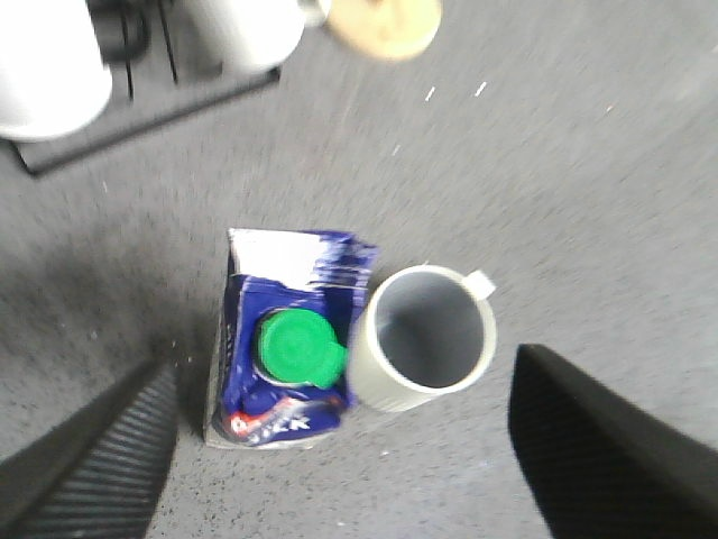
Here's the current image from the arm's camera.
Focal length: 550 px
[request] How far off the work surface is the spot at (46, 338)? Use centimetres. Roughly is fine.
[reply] 0 centimetres.
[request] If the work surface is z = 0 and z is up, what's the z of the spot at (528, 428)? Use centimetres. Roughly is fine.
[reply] 32 centimetres.
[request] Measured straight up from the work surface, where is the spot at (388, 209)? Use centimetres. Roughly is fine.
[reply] 0 centimetres.
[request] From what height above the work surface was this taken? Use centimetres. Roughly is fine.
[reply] 42 centimetres.
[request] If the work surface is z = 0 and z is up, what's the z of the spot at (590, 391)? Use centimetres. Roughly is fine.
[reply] 34 centimetres.
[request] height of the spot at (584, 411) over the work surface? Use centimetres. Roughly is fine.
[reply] 34 centimetres.
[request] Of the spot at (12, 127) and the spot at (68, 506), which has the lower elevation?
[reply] The spot at (12, 127).
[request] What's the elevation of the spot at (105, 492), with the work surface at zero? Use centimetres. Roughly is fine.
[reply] 33 centimetres.
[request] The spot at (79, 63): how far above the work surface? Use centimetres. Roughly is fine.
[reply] 12 centimetres.
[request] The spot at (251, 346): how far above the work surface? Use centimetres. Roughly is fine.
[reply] 18 centimetres.
